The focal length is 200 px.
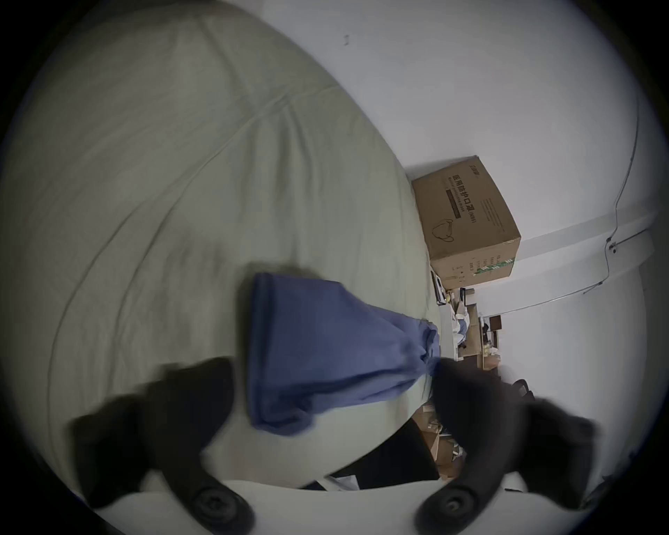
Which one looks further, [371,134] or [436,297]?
[436,297]

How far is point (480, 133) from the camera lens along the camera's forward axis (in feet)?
2.454

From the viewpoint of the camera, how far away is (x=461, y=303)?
4.024 ft

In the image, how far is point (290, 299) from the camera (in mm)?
175

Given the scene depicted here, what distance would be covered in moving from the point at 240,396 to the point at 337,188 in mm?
331

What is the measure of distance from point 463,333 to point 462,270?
0.504m

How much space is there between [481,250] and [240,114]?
101.8 centimetres

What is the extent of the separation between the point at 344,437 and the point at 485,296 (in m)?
3.247

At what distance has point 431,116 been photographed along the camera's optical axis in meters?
0.742

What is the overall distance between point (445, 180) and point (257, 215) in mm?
1208

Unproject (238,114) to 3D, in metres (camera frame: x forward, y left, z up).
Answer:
(0.187, 0.127, 0.201)

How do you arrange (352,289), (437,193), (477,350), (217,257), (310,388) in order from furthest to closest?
(477,350)
(437,193)
(352,289)
(310,388)
(217,257)

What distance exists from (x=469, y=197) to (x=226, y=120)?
1.132 meters

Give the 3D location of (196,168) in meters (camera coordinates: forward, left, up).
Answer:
(0.141, 0.130, 0.094)

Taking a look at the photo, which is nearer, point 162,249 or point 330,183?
point 162,249

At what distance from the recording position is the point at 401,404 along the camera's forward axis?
35.8cm

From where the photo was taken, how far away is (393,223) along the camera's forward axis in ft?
1.792

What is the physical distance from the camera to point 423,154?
3.209 feet

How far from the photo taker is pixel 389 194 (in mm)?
600

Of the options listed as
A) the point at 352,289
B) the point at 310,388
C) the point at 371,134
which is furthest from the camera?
the point at 371,134

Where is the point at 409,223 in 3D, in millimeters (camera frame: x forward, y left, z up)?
(730, -293, 177)

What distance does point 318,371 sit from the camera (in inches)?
7.10
